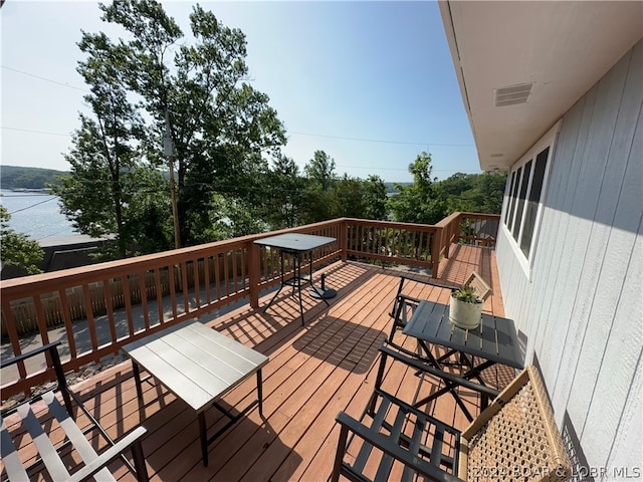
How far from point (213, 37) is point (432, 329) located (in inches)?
676

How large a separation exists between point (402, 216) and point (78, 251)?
22026 mm

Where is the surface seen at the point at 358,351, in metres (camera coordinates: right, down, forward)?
(0.39, 1.18, 2.78)

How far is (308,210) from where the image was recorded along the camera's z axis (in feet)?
63.6

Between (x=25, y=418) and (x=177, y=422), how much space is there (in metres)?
0.81

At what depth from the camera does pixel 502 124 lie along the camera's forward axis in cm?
278

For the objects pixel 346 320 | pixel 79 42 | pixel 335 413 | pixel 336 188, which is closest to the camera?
pixel 335 413

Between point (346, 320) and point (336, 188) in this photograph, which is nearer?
point (346, 320)

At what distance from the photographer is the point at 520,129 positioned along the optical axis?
116 inches

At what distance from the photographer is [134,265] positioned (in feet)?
7.68

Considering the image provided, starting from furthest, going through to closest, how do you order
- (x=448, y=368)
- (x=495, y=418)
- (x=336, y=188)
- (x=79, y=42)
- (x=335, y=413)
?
(x=336, y=188) → (x=79, y=42) → (x=448, y=368) → (x=335, y=413) → (x=495, y=418)

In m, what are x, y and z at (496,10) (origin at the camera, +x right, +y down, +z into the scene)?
(0.67, -0.88, 1.00)

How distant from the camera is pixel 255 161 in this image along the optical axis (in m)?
15.9

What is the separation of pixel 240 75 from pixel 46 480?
16.9 metres

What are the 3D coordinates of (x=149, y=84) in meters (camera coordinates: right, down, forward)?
(-8.50, -7.71, 12.93)

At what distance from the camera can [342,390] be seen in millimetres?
2240

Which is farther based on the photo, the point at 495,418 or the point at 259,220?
the point at 259,220

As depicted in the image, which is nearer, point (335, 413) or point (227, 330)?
point (335, 413)

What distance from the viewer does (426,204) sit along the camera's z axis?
18.0 metres

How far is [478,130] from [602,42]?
84.2 inches

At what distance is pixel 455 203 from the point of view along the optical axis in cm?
2191

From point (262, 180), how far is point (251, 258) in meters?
13.6

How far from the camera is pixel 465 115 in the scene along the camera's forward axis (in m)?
2.75
